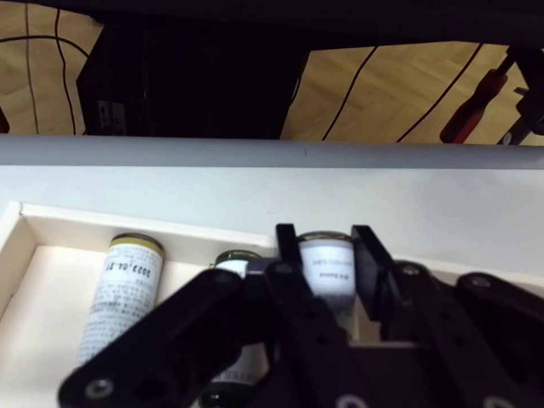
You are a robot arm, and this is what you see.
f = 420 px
Judge whether the small white-labelled bottle near (330, 272) lies more than 10cm away from the camera. Return a boolean.
true

Compare the depth of the point at (245, 226) and the point at (62, 352). Which is farther?
the point at (245, 226)

Could you estimate how far the point at (38, 219) is from the camera? Round it.
approx. 17cm

Which is nearest the camera out of the point at (6, 290) and the point at (516, 321)?
the point at (516, 321)

